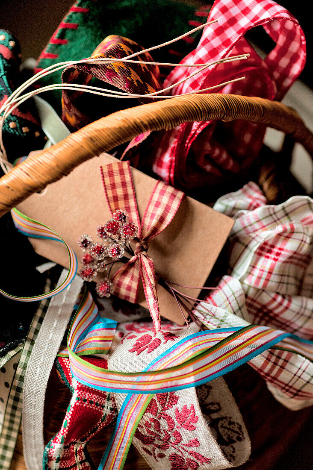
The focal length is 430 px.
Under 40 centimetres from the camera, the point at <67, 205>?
Yes.

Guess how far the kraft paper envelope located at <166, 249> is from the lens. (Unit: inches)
About 9.1 inches.

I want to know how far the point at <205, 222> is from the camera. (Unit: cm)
About 23.1 centimetres.

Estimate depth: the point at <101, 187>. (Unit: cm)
About 23.1 centimetres.

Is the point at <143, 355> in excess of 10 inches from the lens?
No.

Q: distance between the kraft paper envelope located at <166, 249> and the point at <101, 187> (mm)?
About 48 millimetres.

